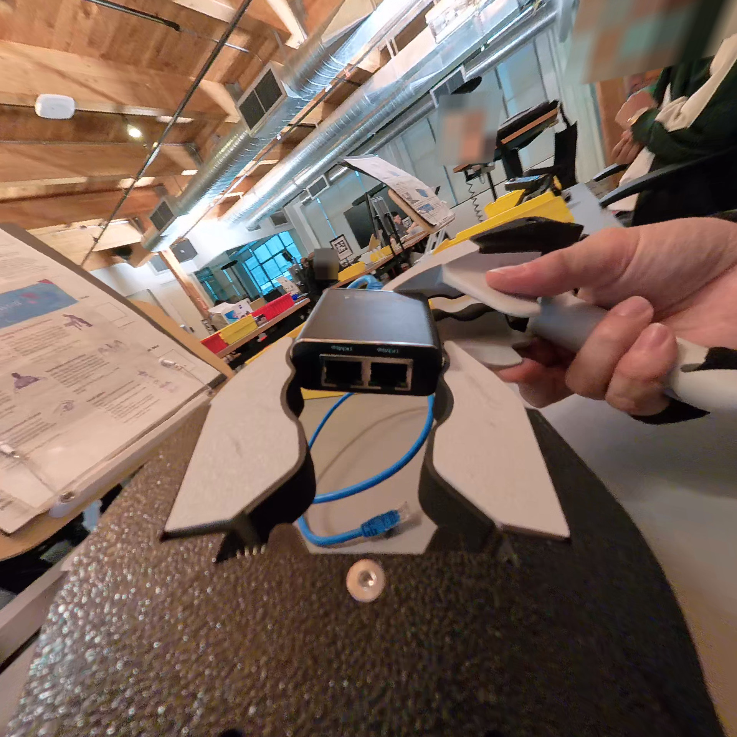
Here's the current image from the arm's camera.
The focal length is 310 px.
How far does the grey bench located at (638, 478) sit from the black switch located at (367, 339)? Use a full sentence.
The vector from the black switch located at (367, 339) to the grey bench located at (638, 478) has a length of 186 mm.
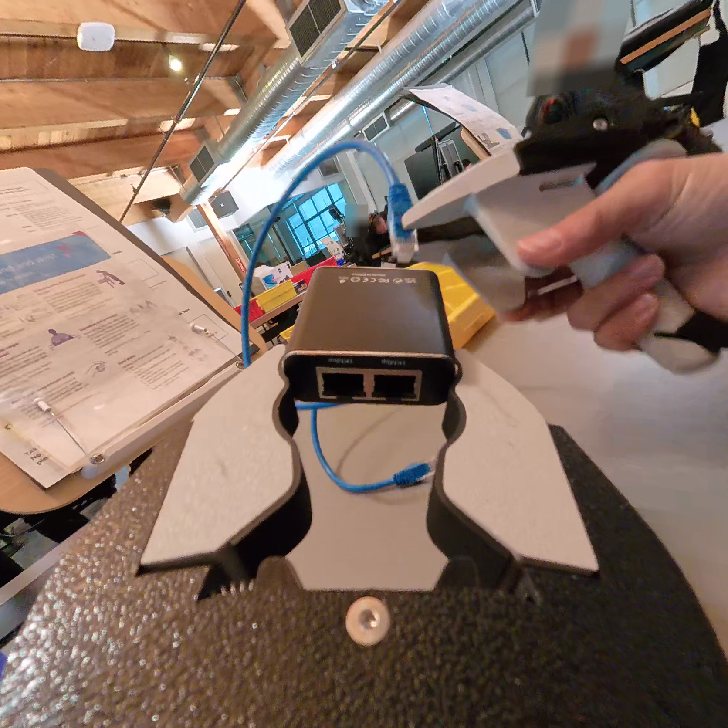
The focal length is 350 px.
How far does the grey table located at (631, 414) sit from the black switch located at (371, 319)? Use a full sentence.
The vector from the black switch located at (371, 319) to the grey table located at (631, 414) has a length of 217 mm.
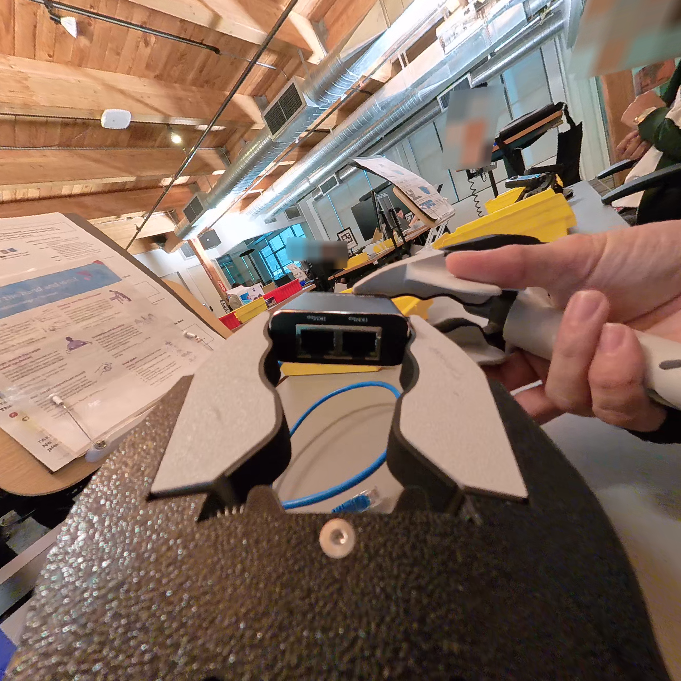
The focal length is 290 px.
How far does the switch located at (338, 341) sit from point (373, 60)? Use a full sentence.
The vector from point (373, 60) to the switch located at (338, 341) has a length of 4334 mm.
